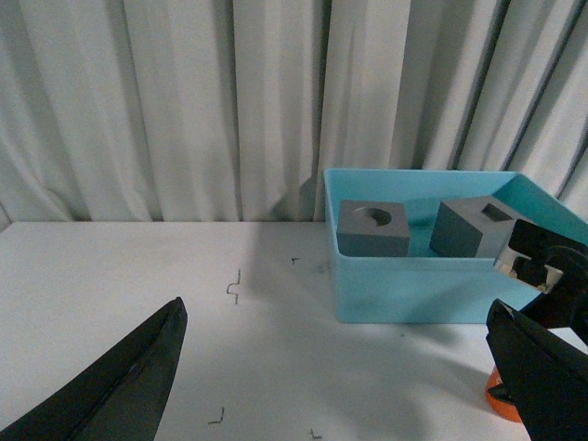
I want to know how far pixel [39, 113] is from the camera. Roughly 51.8 cm
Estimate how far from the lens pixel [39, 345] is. Roughly 40.9 cm
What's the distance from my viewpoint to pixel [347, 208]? Roughly 49.1 cm
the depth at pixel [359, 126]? Roughly 53.0 cm
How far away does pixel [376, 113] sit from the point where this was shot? Roughly 52.0 cm
